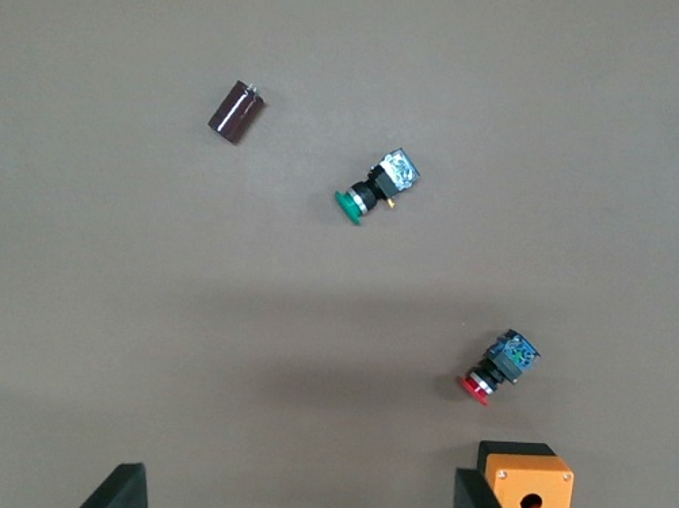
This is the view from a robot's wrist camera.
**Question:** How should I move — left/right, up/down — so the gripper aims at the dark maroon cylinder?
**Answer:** 3.0 in to the left and 7.5 in up, roughly.

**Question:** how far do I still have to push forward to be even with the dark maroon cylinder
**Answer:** Roughly 13.8 in ahead of the tips.

